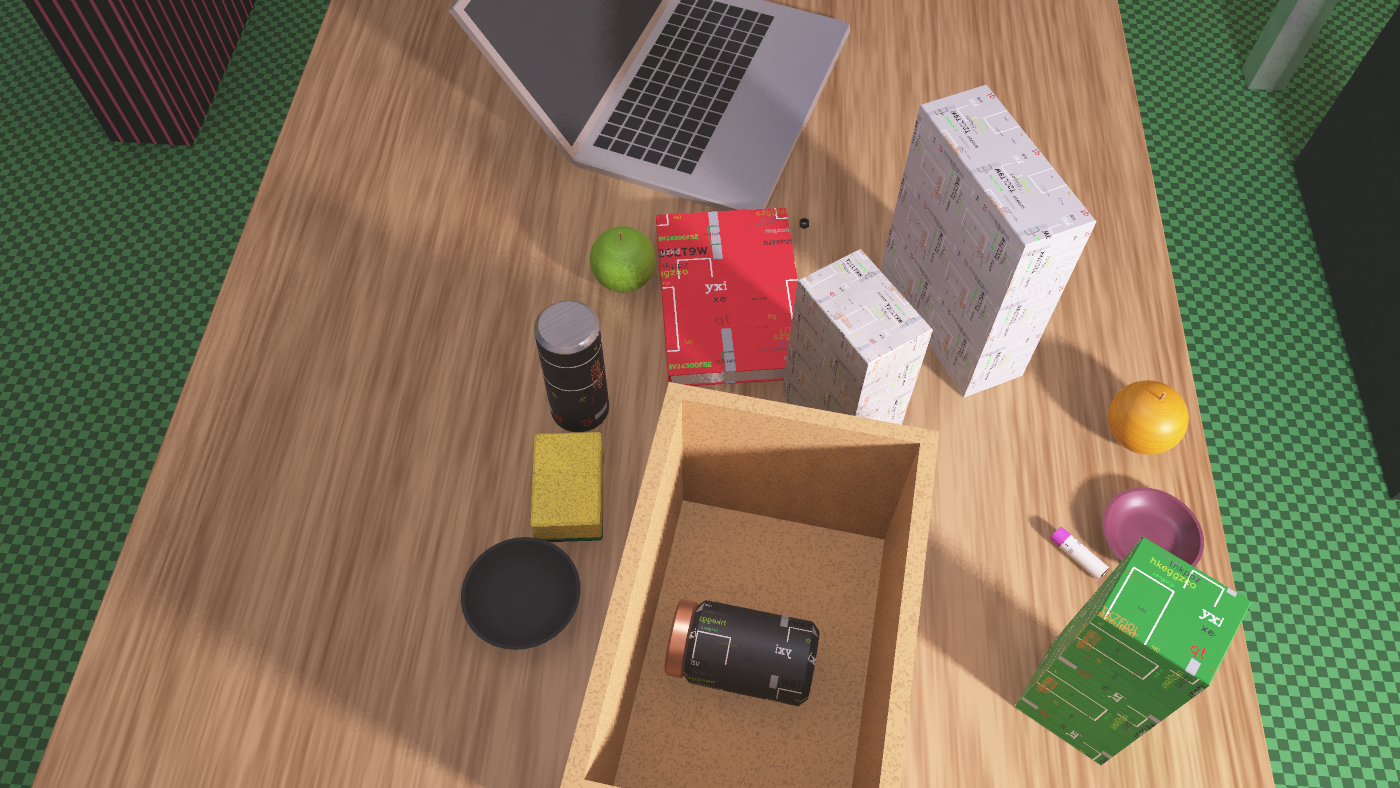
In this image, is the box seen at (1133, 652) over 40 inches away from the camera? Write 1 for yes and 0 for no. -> 0
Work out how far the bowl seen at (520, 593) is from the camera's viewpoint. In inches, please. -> roughly 35.1 inches
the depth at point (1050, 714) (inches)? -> roughly 32.2 inches
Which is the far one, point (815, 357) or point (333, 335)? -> point (333, 335)
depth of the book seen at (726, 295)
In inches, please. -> roughly 40.7 inches
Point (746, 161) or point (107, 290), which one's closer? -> point (746, 161)
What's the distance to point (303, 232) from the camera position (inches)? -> roughly 43.2 inches
